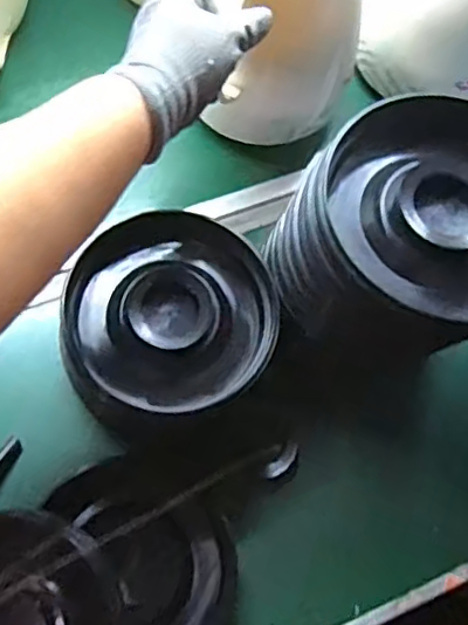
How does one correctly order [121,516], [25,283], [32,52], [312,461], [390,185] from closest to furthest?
[25,283] → [390,185] → [121,516] → [312,461] → [32,52]

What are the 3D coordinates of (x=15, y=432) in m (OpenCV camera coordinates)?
(-0.176, 0.096, 0.548)

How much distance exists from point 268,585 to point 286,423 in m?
0.123

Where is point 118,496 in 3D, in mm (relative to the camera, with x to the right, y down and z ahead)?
(-89, 139, 528)

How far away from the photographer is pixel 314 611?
0.541 m

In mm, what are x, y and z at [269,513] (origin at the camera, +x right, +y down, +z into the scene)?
(27, 157, 556)

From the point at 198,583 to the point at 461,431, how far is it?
0.835 ft

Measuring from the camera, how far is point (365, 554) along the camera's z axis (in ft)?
1.853

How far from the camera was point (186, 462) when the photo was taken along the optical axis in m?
0.544

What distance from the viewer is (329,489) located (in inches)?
22.56

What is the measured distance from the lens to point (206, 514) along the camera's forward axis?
53.9 centimetres

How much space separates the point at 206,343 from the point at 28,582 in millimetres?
207

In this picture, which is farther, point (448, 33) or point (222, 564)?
point (448, 33)

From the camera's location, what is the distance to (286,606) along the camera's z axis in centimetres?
53.8

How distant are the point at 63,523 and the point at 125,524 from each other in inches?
1.79

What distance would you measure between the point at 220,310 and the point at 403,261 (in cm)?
14.3

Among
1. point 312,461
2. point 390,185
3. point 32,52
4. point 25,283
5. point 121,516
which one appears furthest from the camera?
point 32,52

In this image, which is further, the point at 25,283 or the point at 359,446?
the point at 359,446

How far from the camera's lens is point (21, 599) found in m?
0.478

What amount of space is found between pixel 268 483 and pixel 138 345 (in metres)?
0.160

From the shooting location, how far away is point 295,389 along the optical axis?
57.9 centimetres
